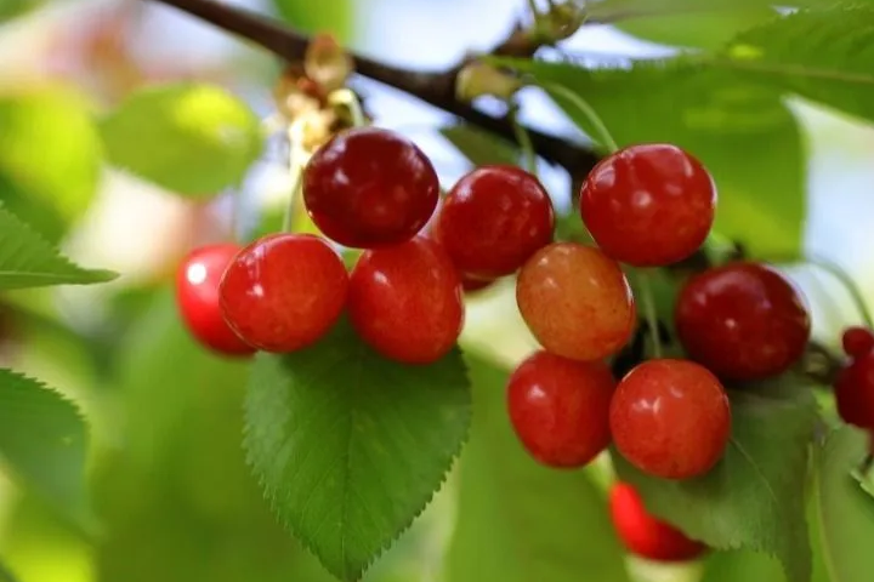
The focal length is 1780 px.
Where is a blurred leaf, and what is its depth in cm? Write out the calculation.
Location: (709, 133)
Endpoints: (503, 61), (804, 201)
Apparent size = sqrt((804 - 503)^2 + (201 - 61)^2) = 332 px
Actual size ≈ 6.2 cm
Distance = focal length * actual size / apparent size = 1780 * 6.2 / 332 = 33.2 cm
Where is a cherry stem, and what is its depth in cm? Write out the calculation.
Location: (650, 313)
Endpoints: (642, 272), (658, 358)
Apparent size = sqrt((658 - 642)^2 + (358 - 272)^2) = 87 px
Actual size ≈ 1.4 cm
Distance = focal length * actual size / apparent size = 1780 * 1.4 / 87 = 28.6 cm
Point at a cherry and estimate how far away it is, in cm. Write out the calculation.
Location: (648, 204)
Endpoints: (580, 205), (715, 204)
Apparent size = sqrt((715 - 580)^2 + (205 - 204)^2) = 135 px
Actual size ≈ 1.9 cm
Distance = focal length * actual size / apparent size = 1780 * 1.9 / 135 = 25.1 cm
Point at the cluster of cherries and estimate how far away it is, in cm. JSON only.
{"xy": [558, 309], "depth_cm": 25.5}
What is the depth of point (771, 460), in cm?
26.9
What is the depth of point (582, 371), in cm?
27.1
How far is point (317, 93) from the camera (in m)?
0.312
